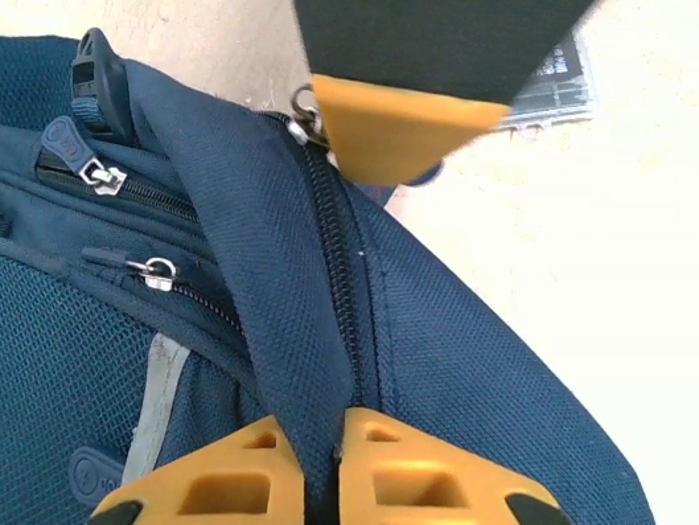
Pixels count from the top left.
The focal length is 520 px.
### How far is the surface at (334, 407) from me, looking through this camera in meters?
0.085 meters.

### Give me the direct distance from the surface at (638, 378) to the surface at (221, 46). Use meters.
0.263 meters.

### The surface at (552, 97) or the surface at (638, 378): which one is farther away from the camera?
The surface at (552, 97).

